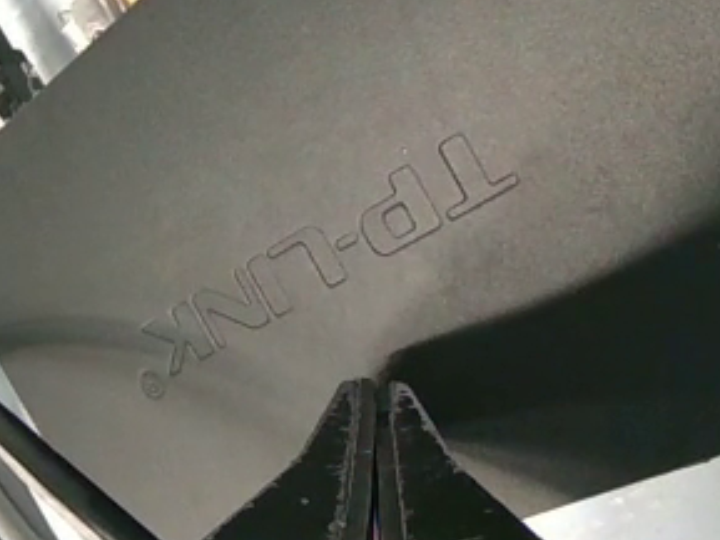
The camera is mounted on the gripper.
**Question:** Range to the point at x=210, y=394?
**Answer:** Maybe 7.0 in.

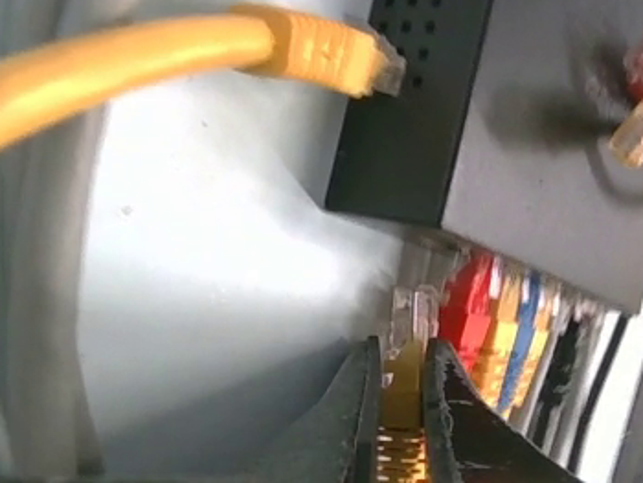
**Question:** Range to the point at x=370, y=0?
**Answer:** Maybe 5.8 in.

